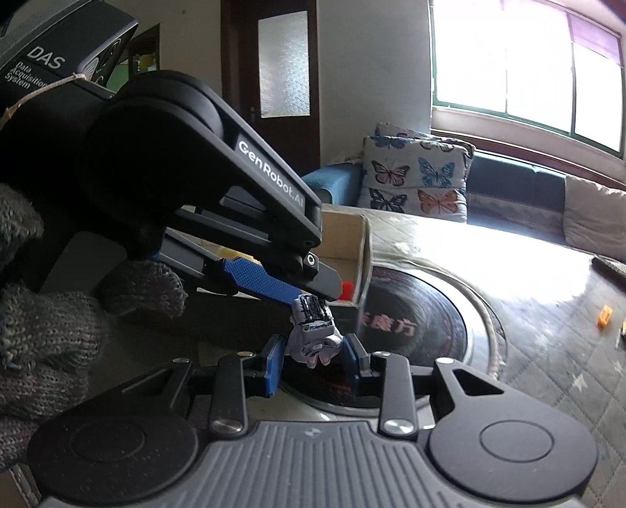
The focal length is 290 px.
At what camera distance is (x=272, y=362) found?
9.3 cm

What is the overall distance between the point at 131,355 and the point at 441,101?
2711 mm

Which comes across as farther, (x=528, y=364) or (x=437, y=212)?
(x=437, y=212)

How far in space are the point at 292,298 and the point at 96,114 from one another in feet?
0.499

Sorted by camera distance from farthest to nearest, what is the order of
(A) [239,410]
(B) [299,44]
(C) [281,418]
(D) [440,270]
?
(B) [299,44], (D) [440,270], (C) [281,418], (A) [239,410]

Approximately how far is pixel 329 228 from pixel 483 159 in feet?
5.280

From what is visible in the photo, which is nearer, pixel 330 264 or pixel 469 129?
pixel 330 264

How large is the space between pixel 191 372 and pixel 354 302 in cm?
14.9

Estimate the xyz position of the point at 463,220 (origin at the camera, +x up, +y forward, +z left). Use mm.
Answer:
(184, 1365, -776)

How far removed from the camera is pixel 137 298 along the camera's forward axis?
87 millimetres

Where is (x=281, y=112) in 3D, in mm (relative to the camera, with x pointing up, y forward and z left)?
(1239, 2341, 275)

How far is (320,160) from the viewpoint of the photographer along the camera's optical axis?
2067 millimetres

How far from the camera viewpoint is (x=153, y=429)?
0.156 ft

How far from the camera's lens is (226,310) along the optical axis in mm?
229

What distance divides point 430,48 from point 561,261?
1.782 meters

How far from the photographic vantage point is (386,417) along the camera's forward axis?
0.192 ft

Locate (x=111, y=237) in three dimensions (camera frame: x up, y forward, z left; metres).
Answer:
(0.006, 0.082, 0.068)

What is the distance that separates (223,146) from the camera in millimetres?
69

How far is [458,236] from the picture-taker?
47.8 centimetres

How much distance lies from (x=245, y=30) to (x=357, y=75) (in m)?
1.204

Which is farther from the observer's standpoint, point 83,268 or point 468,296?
point 468,296

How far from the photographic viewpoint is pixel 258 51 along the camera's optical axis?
209.9cm

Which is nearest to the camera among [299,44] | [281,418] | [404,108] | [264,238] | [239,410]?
[239,410]
